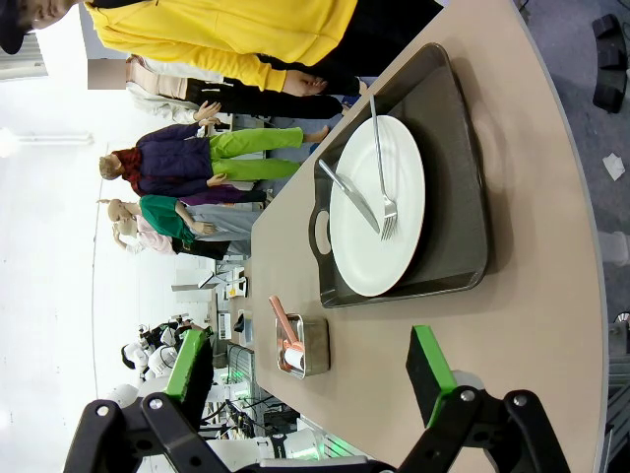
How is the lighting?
Bright, with a washed-out background

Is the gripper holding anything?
No, the gripper's jaws are open and empty.

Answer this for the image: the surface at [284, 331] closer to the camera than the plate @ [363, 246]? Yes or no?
No

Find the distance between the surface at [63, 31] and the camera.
2.44 meters

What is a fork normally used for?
Picking up and eating food

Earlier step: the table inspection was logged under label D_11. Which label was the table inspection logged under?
The table inspection was logged under label D_11.

